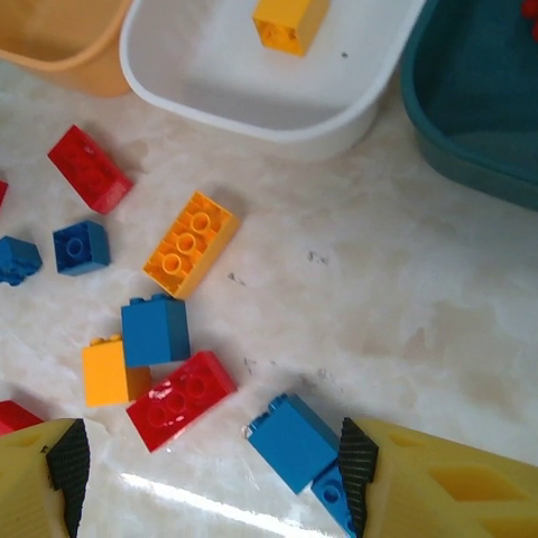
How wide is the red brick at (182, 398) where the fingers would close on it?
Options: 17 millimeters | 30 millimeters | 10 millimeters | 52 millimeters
30 millimeters
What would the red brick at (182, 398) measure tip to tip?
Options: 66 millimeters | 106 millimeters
66 millimeters
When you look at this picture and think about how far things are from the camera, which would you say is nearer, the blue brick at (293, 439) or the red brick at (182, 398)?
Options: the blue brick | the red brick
the blue brick
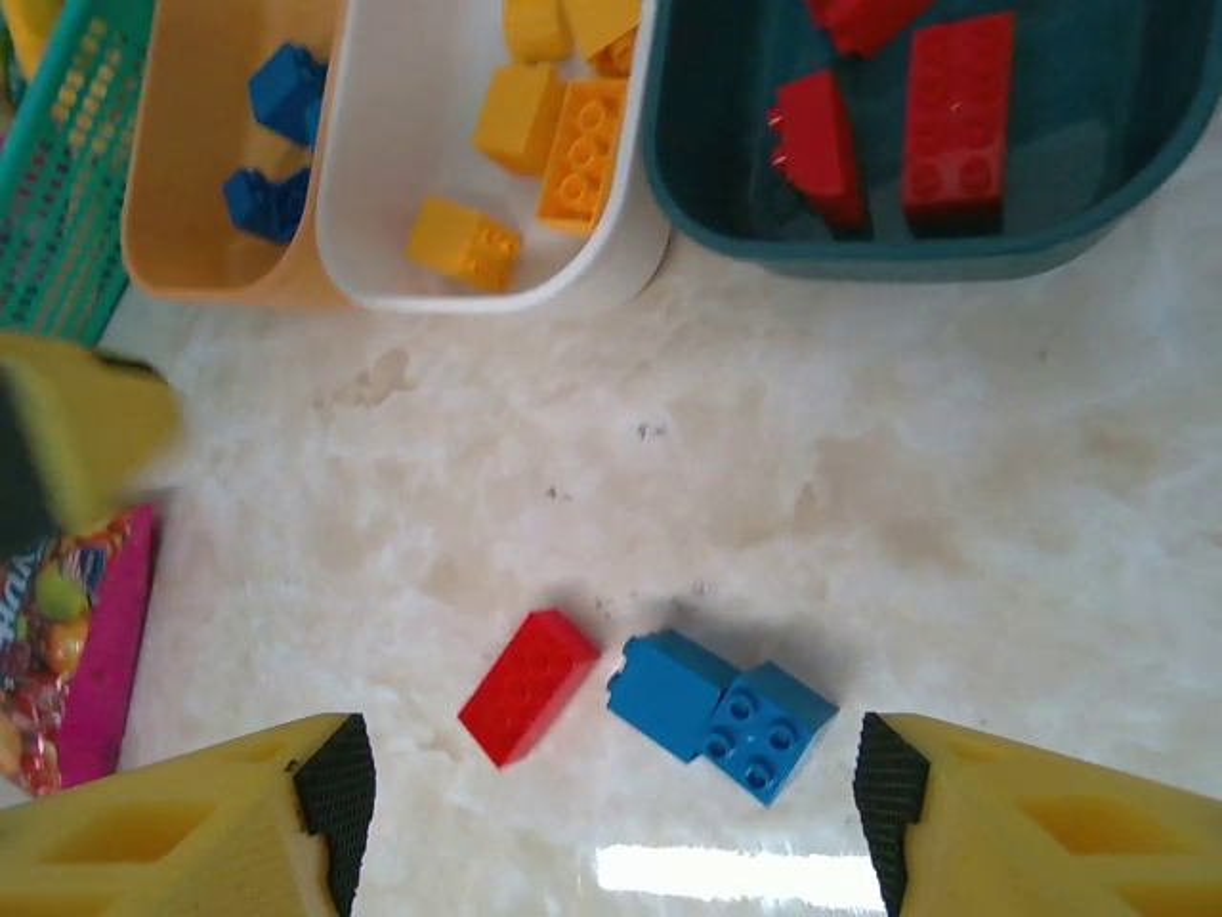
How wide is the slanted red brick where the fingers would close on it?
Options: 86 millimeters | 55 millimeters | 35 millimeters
35 millimeters
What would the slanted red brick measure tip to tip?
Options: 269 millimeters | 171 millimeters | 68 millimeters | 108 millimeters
68 millimeters
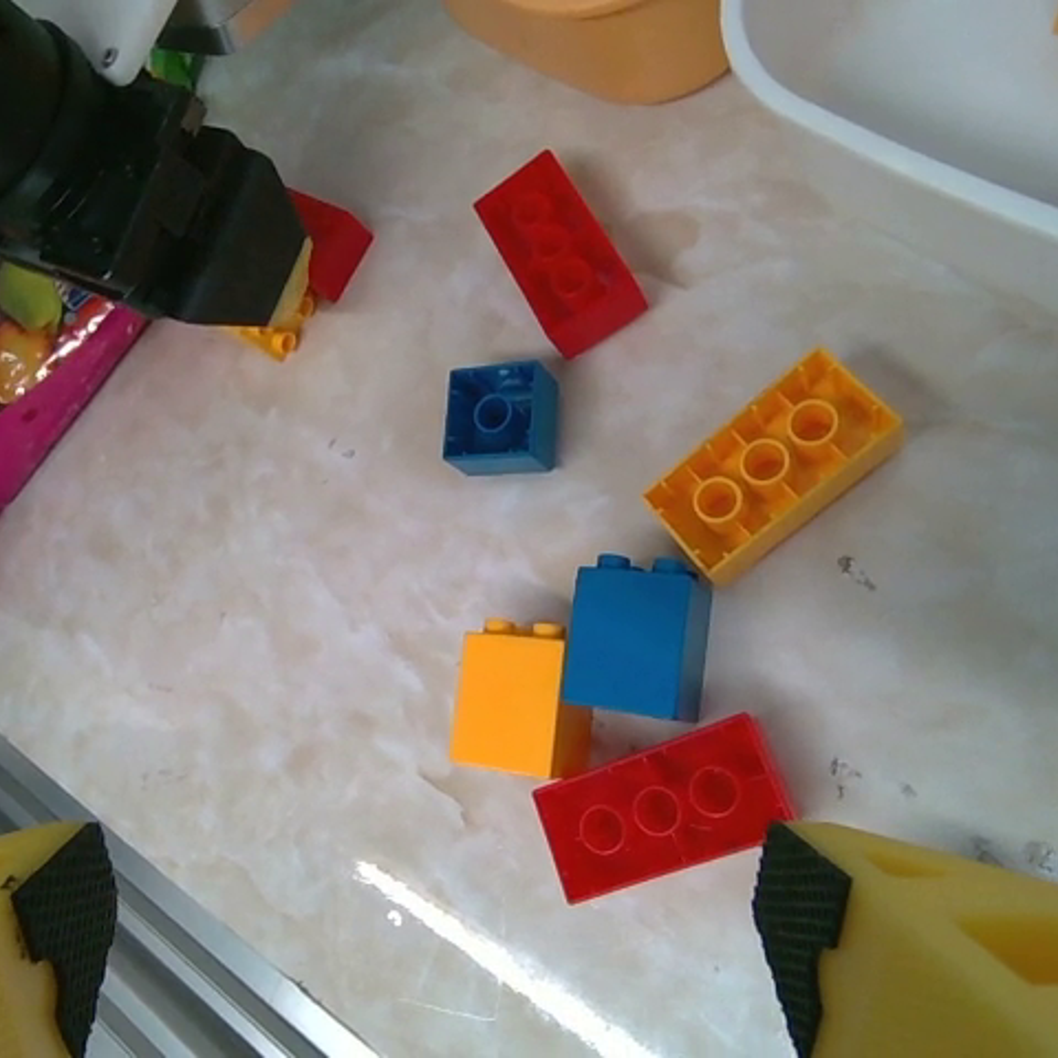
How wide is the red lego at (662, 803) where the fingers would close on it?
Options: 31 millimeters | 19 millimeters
31 millimeters
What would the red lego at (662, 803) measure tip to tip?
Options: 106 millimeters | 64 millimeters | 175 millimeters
64 millimeters
